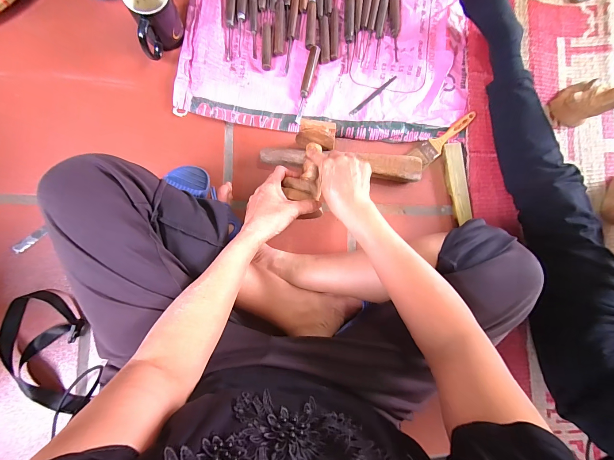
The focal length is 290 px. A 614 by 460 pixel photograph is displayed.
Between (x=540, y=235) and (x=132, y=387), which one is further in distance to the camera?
(x=540, y=235)

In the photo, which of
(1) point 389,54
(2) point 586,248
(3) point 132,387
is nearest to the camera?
(3) point 132,387

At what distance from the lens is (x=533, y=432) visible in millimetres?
222

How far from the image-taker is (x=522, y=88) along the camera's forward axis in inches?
23.22

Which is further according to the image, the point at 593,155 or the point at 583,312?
the point at 593,155

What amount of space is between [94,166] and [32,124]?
35.7 cm

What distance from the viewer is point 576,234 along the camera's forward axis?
519 mm

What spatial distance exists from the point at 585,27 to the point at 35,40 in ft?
4.017

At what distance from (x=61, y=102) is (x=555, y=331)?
1077 mm

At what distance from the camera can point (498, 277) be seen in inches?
15.72

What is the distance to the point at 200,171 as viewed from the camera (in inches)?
22.44

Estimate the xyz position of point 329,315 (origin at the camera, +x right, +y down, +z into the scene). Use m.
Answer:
(0.040, 0.151, 0.510)

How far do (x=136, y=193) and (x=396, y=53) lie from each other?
60.6 centimetres

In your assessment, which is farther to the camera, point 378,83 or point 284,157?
point 378,83

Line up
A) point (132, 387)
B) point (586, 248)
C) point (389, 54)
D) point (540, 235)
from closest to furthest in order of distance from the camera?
point (132, 387) < point (586, 248) < point (540, 235) < point (389, 54)

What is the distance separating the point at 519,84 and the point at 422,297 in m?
0.526

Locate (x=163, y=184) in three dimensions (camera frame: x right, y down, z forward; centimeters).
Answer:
(-20.8, -6.6, 41.6)

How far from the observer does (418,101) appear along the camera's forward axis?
0.639 m

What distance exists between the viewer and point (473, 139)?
64.3 cm

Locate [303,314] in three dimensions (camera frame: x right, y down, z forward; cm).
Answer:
(-0.6, 14.8, 50.4)

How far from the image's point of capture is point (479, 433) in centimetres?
23.2

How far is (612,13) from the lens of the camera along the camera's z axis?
707mm

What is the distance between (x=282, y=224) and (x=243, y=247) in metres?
0.073
